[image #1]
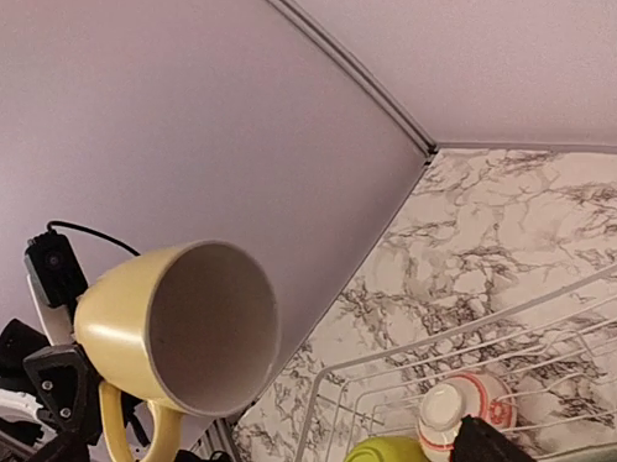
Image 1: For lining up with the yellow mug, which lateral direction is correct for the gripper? left
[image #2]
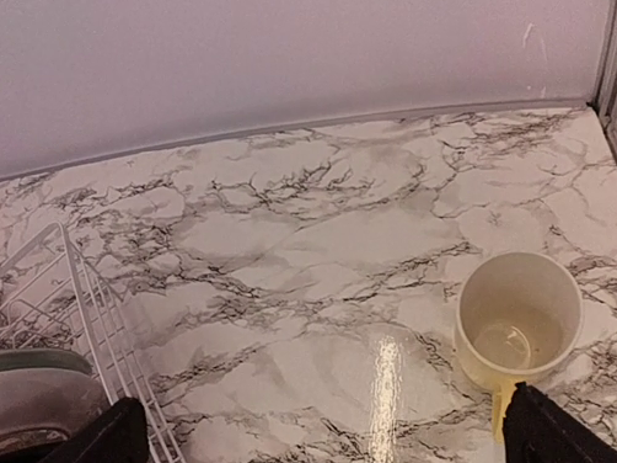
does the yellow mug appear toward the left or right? right
